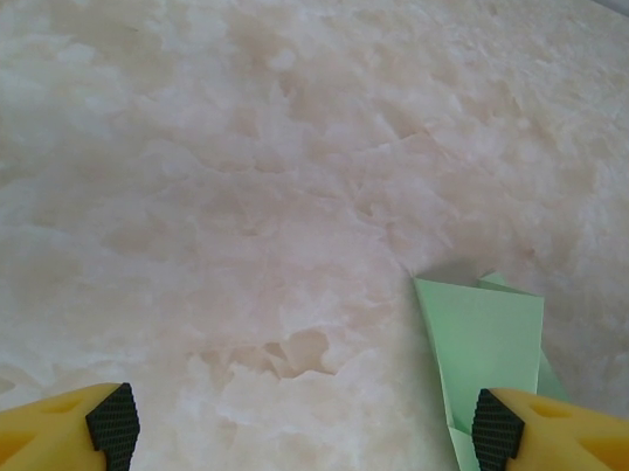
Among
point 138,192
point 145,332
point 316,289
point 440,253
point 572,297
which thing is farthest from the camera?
point 572,297

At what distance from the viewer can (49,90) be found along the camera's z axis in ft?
0.827

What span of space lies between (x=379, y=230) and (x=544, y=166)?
20.2cm

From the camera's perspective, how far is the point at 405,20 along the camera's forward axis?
40.3cm

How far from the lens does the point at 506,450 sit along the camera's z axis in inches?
3.20

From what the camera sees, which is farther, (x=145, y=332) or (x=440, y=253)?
(x=440, y=253)

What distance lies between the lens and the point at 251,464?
0.771 ft

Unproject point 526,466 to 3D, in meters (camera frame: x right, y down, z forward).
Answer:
(0.035, 0.038, 0.075)

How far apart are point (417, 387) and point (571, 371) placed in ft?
0.476

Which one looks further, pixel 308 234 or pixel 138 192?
pixel 308 234

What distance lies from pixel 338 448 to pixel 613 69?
532 millimetres

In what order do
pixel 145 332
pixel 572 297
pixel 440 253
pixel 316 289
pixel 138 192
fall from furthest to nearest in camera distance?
pixel 572 297 → pixel 440 253 → pixel 316 289 → pixel 138 192 → pixel 145 332

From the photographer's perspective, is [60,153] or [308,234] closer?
[60,153]

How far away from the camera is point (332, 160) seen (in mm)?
320

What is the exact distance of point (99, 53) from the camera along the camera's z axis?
272 millimetres

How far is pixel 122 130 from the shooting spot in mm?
262

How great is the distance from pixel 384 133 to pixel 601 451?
0.298 meters

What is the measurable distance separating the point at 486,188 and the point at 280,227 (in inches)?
7.44

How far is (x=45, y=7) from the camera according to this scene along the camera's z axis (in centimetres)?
26.6

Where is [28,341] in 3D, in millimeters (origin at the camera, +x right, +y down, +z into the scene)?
(-134, 50, 210)

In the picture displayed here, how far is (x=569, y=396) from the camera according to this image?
34.4 centimetres

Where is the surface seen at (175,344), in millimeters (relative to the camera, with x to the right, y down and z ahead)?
(-73, 57, 238)

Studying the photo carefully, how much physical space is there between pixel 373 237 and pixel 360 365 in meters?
0.085
